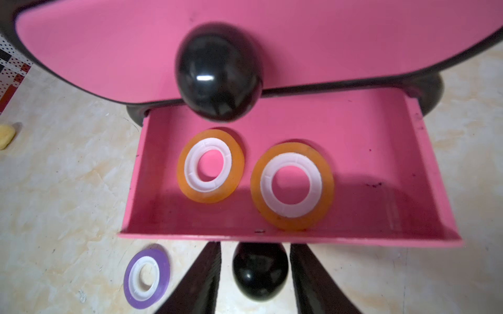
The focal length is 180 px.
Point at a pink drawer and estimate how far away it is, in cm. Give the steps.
Pixel: (365, 129)
Opposite edges: (136, 159), (438, 168)
Apparent span = √((438 − 136)² + (168 − 159)²) = 302 px
Real span ≈ 18.1 cm
Depth = focal length × real span / apparent span = 180 × 18.1 / 302 = 10.8 cm
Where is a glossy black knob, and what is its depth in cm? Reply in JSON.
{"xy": [217, 66], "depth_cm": 5.6}
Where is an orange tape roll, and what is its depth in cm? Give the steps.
Pixel: (208, 192)
Opposite edges: (178, 160), (243, 172)
Apparent span = √((243 − 178)² + (172 − 160)²) = 66 px
Real span ≈ 5.1 cm
Depth = focal length × real span / apparent span = 180 × 5.1 / 66 = 13.9 cm
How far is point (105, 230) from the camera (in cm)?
24.0
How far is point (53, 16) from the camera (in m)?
0.063
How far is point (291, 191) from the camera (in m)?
0.114
